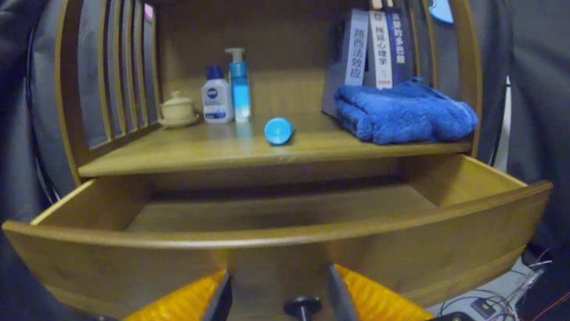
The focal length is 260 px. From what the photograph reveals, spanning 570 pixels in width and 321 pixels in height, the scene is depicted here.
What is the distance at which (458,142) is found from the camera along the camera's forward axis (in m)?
0.288

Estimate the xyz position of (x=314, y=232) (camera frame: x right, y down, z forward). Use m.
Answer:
(0.016, 0.045, 0.132)

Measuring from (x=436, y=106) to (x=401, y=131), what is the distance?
68 mm

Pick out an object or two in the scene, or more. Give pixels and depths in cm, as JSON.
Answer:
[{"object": "drawer", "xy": [275, 234], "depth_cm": 13.2}]

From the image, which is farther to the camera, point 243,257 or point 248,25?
point 248,25

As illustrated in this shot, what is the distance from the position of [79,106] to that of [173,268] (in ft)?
0.918

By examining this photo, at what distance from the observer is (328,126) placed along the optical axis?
428 millimetres

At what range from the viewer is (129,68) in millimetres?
389

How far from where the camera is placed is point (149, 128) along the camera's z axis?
1.548 feet

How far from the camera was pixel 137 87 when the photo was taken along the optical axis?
439mm

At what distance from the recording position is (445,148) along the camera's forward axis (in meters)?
0.286

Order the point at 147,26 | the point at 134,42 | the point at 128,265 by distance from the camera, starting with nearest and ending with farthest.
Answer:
1. the point at 128,265
2. the point at 134,42
3. the point at 147,26

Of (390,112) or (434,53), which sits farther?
(434,53)

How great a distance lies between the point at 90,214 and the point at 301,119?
1.377ft

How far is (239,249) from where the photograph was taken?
0.415 feet

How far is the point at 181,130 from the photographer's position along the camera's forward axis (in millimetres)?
471

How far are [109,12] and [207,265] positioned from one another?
1.500ft

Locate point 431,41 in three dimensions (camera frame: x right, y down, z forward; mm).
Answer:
(248, -237, 339)
